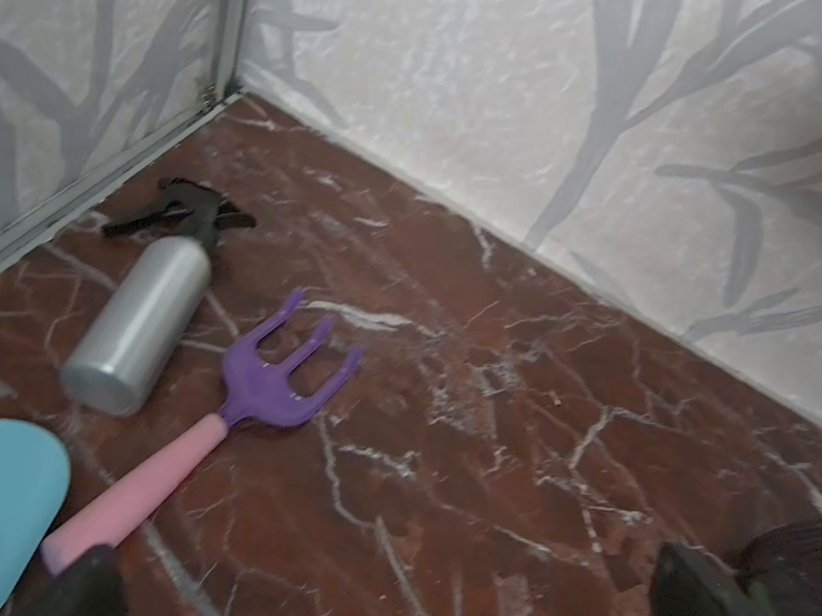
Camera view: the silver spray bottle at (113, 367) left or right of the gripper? The answer is left.
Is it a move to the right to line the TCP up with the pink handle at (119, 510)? no
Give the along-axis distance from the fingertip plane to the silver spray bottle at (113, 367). 0.179 meters ahead.
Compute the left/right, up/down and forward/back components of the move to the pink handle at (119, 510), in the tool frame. Using the gripper's own axes, the move from the fingertips to the pink handle at (119, 510) is 0.135 meters to the left, 0.137 meters down and 0.130 meters forward.
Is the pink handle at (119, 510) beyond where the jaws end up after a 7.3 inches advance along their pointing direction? no
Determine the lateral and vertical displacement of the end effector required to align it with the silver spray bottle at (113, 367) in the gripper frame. Move 0.149 meters to the left and 0.090 meters down.
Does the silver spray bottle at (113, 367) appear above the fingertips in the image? Yes.
